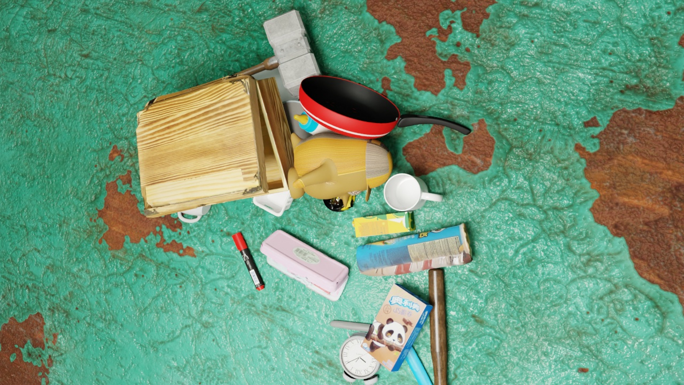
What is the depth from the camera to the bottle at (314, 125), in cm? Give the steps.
Edges: (293, 116), (332, 131)
True span across the view ≈ 8.9 cm
Span in pixels = √((332 − 293)² + (131 − 116)²) = 42 px
Focal length ≈ 490 px
Distance from the camera = focal length × true span / span in pixels = 490 × 8.9 / 42 = 103.8 cm
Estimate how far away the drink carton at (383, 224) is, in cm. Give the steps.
Edges: (354, 228), (413, 220)
True span across the view ≈ 12.6 cm
Span in pixels = √((413 − 354)² + (228 − 220)²) = 60 px
Distance from the camera = focal length × true span / span in pixels = 490 × 12.6 / 60 = 102.9 cm
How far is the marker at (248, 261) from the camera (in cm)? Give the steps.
Edges: (236, 233), (262, 289)
True span across the view ≈ 14.6 cm
Span in pixels = √((262 − 236)² + (289 − 233)²) = 62 px
Distance from the camera = focal length × true span / span in pixels = 490 × 14.6 / 62 = 115.4 cm
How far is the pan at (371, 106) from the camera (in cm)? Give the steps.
Edges: (295, 117), (468, 133)
True span across the view ≈ 35.4 cm
Span in pixels = √((468 − 295)² + (133 − 117)²) = 174 px
Distance from the camera = focal length × true span / span in pixels = 490 × 35.4 / 174 = 99.7 cm
